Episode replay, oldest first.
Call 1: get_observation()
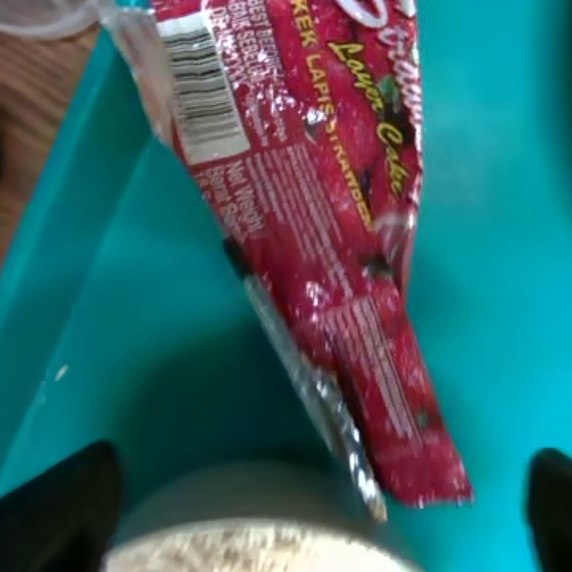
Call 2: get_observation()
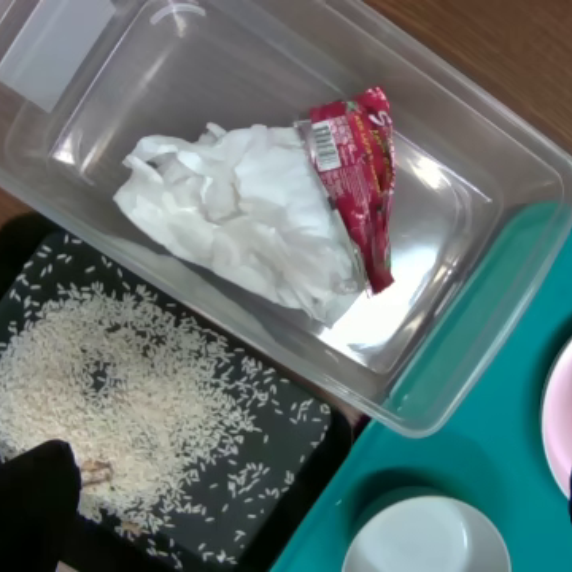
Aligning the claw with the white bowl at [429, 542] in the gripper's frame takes 78 millimetres to the right and 279 millimetres down.
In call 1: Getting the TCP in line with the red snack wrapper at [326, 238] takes 0 millimetres to the right and 33 millimetres up.
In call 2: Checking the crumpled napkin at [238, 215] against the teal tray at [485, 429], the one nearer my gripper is the crumpled napkin.
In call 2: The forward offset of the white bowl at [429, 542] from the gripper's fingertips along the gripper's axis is 199 millimetres.
